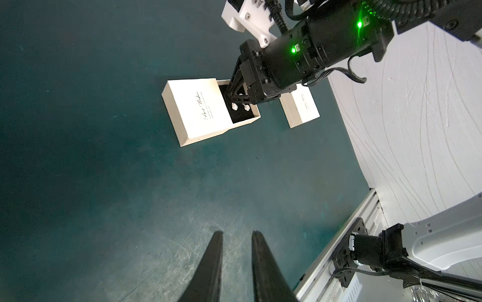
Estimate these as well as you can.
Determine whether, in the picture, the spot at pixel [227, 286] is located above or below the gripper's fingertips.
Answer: In the picture, the spot at pixel [227, 286] is below the gripper's fingertips.
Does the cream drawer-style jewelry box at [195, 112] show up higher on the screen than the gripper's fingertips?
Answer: Yes.
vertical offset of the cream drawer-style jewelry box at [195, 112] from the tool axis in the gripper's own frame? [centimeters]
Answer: It's 2.3 cm up.
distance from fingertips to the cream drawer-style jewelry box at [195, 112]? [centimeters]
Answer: About 17.2 cm straight-line.
